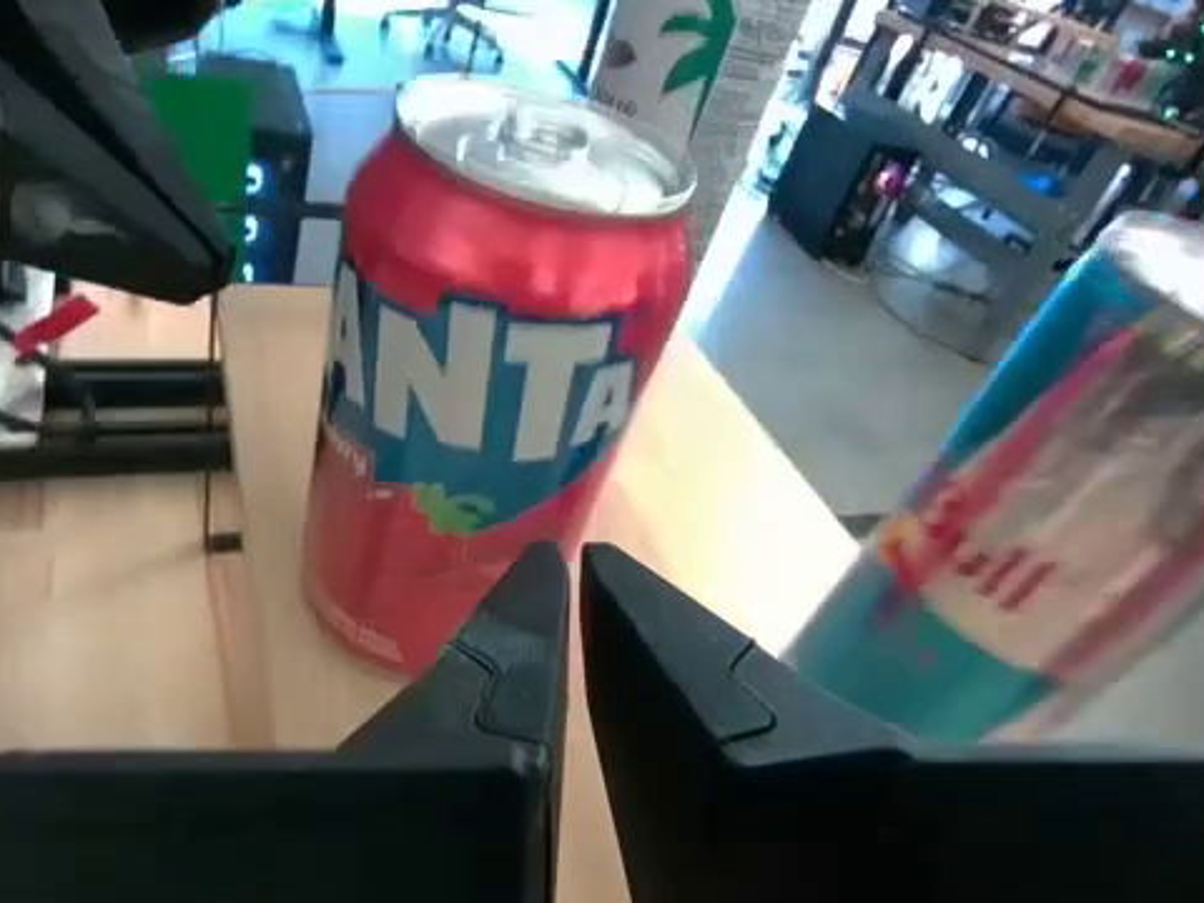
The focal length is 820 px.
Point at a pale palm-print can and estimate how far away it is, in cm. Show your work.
Pixel: (693, 58)
Edges: (597, 66), (755, 131)
Apparent size = √((755 - 597)² + (131 - 66)²) = 171 px
Real size ≈ 5.3 cm
Distance = focal length · real size / apparent size = 820 · 5.3 / 171 = 25.4 cm
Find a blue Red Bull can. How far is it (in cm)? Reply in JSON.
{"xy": [1122, 477], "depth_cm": 12.8}
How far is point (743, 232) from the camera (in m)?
3.31
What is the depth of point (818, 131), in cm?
320.7
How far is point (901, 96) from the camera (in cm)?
330.3
